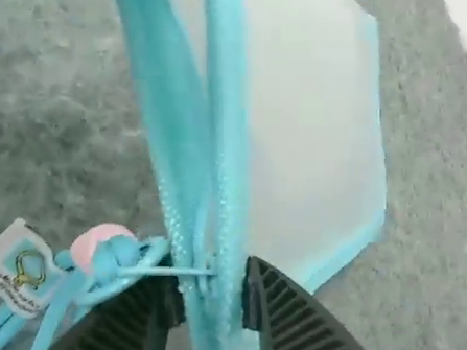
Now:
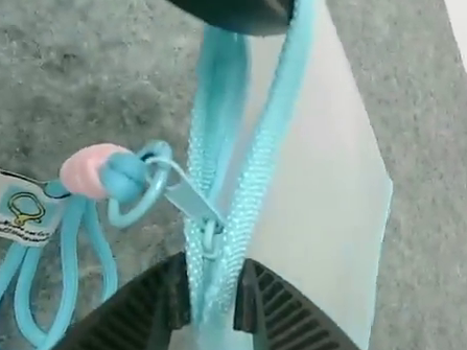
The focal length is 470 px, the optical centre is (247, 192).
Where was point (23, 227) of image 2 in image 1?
moved
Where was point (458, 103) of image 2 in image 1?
[449, 62]
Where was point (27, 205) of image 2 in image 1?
moved
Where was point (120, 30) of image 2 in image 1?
[27, 39]
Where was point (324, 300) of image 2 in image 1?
hidden
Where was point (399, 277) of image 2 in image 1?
[399, 268]
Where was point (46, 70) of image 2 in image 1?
out of view
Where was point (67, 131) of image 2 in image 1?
out of view
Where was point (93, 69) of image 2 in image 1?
out of view
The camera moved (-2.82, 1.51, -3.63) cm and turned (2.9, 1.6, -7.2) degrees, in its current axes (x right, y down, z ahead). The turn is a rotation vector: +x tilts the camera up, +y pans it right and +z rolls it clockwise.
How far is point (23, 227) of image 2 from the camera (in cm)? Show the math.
Match in image 1: it moved, so can't triangulate
Estimated depth ≈ 19.6 cm
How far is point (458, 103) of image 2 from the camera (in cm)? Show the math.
Match in image 1: (449, 62)
Lens distortion: small
Without the rotation = (449, 62) rotated by (-2.9, -1.6, 7.2) degrees = (444, 113)
Disparity in x = 444 - 458 = -14 px
Pixels from centre = 444 - 247 = 197 px
Depth = (focal length · move right - pixels from centre · move ahead) / disparity = (470 · (-2.82) - 197 · (-3.63)) / (-14) = (-1325.4 - (-715.11)) / (-14) = -610.29 / (-14) = 43.6 cm
